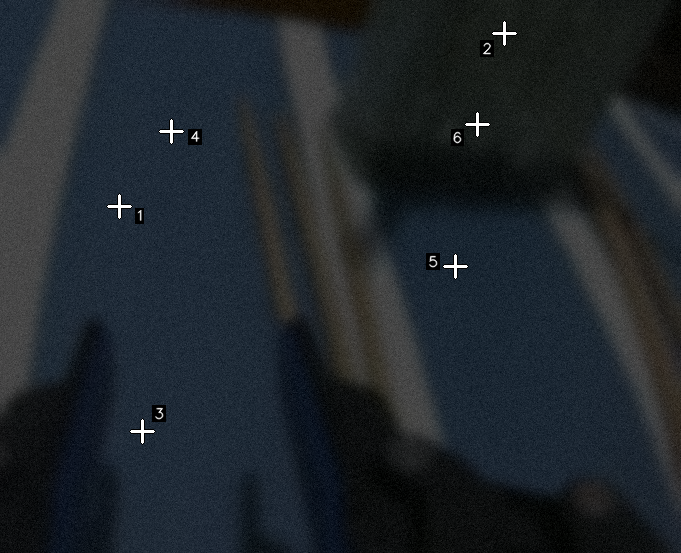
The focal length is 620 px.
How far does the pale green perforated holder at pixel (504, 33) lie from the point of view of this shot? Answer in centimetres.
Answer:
23.6 cm
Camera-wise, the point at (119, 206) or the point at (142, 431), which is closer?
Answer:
The point at (142, 431)
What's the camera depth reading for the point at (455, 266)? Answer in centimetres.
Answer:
26.6 cm
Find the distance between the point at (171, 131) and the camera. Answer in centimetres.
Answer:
26.6 cm
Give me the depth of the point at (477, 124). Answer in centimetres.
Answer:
27.5 cm
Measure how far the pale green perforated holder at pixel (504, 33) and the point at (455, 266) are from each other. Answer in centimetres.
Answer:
9.9 cm
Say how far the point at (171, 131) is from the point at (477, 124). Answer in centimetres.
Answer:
14.0 cm
